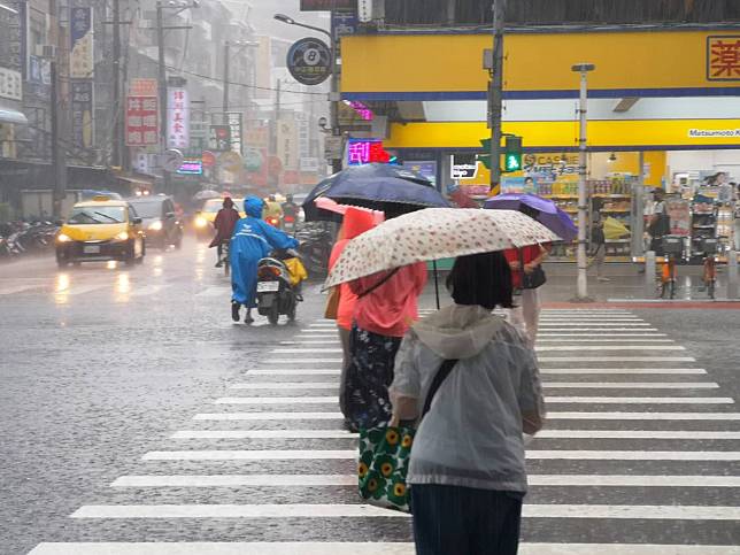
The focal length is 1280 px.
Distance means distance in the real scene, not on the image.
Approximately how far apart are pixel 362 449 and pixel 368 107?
80.4ft

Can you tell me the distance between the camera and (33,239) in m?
40.7

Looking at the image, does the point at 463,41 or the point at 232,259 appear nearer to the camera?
the point at 232,259

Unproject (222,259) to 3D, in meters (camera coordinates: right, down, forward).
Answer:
(-3.43, -0.43, 29.66)

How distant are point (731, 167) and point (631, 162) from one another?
271 centimetres

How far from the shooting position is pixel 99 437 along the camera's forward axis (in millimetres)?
9531

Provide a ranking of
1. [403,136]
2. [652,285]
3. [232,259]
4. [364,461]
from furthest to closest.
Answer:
[403,136] > [652,285] > [232,259] > [364,461]

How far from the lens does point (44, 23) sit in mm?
52969

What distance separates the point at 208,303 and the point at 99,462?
12978 mm

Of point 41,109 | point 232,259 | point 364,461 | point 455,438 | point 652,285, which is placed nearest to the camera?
point 455,438

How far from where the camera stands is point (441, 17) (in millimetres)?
27281

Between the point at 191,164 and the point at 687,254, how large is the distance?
167 feet

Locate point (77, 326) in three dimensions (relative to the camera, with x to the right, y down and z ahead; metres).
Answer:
(-4.06, 0.69, 17.73)

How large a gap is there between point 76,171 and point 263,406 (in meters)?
43.3

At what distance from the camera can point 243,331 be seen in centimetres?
1733

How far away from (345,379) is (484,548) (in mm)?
3810

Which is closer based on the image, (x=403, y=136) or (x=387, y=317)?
(x=387, y=317)

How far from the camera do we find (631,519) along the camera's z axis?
6.88m

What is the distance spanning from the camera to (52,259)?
38312 mm

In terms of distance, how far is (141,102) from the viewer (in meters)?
58.9

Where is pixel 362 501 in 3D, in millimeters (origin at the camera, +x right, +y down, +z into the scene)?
(-43, 1278, 7277)

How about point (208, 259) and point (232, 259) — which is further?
point (208, 259)

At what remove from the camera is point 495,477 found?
4.02 metres
